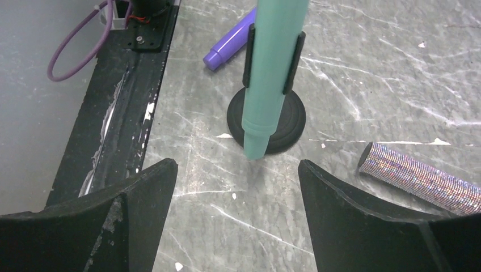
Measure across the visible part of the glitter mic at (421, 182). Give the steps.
Actual size ≈ 4.0 cm
Endpoints: (416, 195), (429, 165)
Size in pixels = √((429 - 416)² + (195 - 165)²) = 33 px
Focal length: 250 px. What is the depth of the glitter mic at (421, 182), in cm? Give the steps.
Distance = focal length · actual size / size in pixels = 250 · 4.0 / 33 = 30.3 cm
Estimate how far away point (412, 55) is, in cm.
40.6
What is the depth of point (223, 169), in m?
0.342
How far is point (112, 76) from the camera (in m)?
0.410
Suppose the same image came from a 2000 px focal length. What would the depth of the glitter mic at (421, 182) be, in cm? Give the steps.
Distance = focal length · actual size / size in pixels = 2000 · 4.0 / 33 = 242.4 cm
